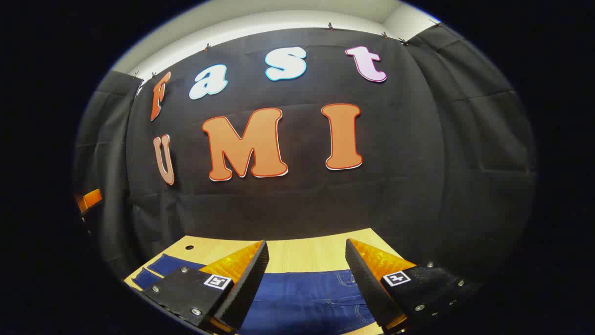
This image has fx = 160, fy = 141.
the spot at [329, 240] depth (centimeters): 61.6
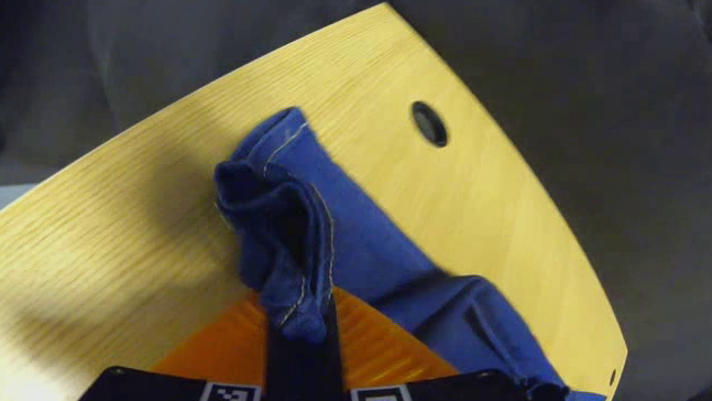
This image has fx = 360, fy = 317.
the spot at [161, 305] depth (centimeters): 13.8
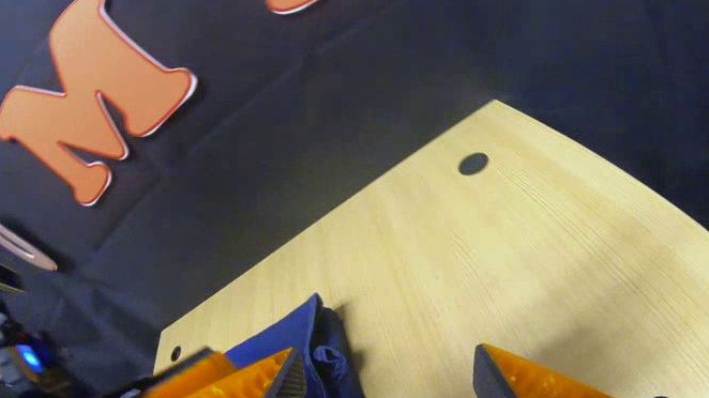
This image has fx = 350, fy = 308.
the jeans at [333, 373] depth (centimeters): 33.2
